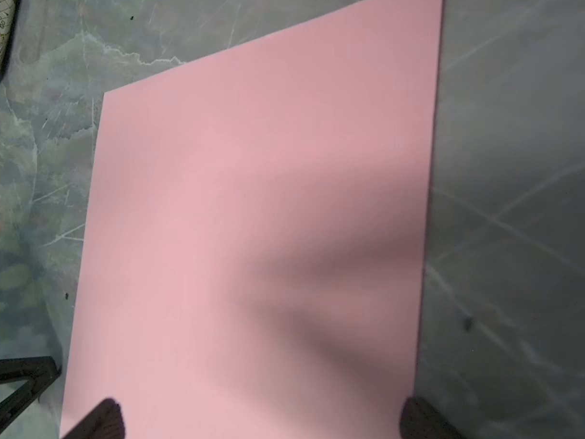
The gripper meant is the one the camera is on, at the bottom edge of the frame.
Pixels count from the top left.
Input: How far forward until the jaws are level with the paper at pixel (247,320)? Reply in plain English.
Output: Measured along the approach axis, the fingertips are short of the paper at pixel (247,320) by 1.7 inches.
